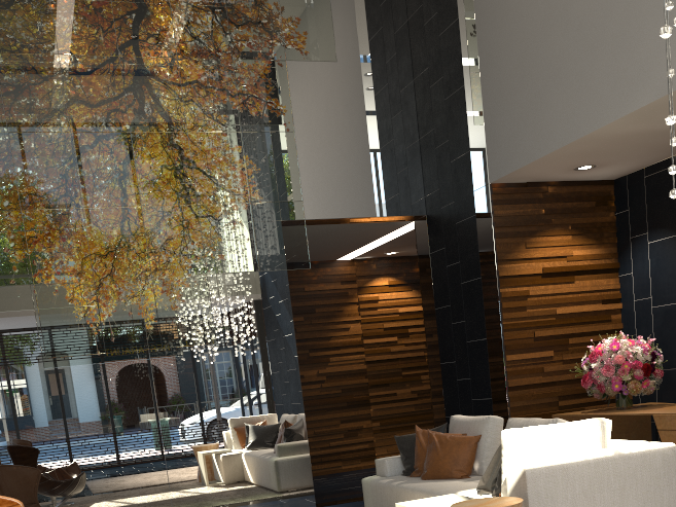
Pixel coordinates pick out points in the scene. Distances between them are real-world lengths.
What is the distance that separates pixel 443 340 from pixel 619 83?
3480 mm

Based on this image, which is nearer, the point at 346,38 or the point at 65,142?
the point at 65,142

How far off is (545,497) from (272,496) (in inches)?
172

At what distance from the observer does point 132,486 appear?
8.15m

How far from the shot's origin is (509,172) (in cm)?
790

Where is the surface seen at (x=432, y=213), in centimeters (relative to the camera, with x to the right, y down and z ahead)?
(95, -39, 937)

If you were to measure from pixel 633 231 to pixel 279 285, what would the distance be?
3341 millimetres

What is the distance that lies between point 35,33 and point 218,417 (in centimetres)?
338

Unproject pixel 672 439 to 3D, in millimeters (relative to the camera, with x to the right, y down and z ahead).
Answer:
(2526, 1337, 6489)

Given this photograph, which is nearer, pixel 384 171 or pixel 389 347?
pixel 384 171

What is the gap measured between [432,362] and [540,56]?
3348mm

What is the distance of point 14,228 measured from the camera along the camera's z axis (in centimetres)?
736

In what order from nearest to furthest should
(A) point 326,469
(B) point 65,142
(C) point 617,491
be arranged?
1. (C) point 617,491
2. (B) point 65,142
3. (A) point 326,469

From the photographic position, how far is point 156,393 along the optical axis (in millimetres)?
8370

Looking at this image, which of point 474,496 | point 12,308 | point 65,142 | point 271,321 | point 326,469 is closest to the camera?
point 474,496

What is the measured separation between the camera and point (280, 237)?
8023 millimetres

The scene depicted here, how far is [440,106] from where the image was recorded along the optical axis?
29.9ft

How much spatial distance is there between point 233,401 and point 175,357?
667 millimetres

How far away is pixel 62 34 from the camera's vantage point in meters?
7.73

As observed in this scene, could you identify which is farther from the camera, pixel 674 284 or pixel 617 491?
pixel 674 284

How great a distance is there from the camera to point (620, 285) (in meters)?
8.50

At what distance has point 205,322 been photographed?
7696 mm

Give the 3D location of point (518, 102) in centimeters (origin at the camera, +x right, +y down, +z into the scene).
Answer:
(146, -117, 776)
